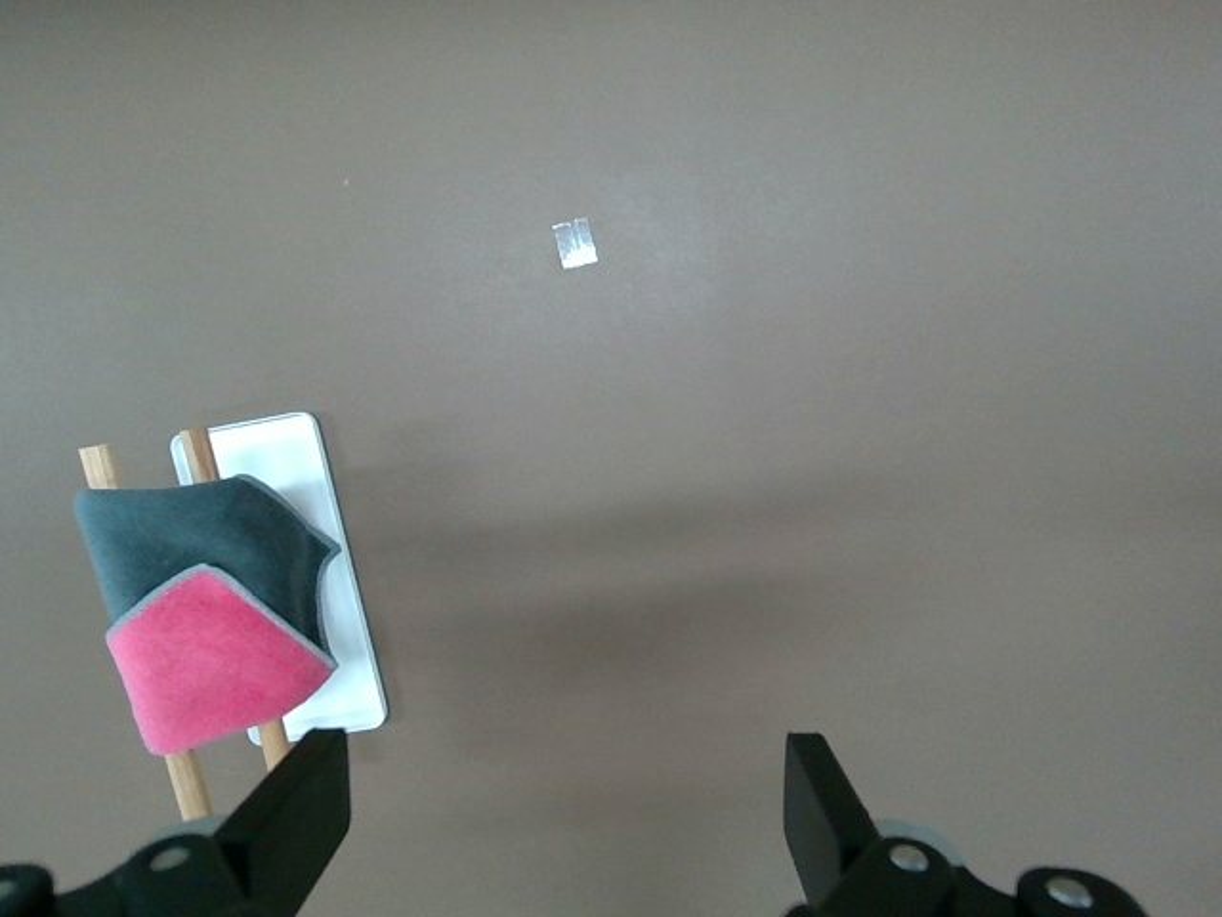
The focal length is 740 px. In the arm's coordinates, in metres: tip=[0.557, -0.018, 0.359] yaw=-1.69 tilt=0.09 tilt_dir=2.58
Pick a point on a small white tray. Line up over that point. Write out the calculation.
Small white tray: pixel (277, 449)
Going straight down, the gripper lands at: (622, 465)
Gap right in the image ≈ -0.250 m
Gap up in the image ≈ 0.014 m
Image right, in the arm's axes = (cos(yaw), sin(yaw)) = (cos(-1.69), sin(-1.69)) = (-0.119, -0.993)
Image up, in the arm's axes = (-sin(yaw), cos(yaw)) = (0.993, -0.119)
Move = gap right × image right + gap up × image up = -0.250 × (-0.119, -0.993) + 0.014 × (0.993, -0.119) = (0.044, 0.247) m
New position = tip + move = (0.557, -0.018) + (0.044, 0.247) = (0.601, 0.229) m
Distance to move = √(0.044² + 0.247²) = 0.251 m
Lined up already (within 0.02 m)? 0.251 ≥ 0.02, so no
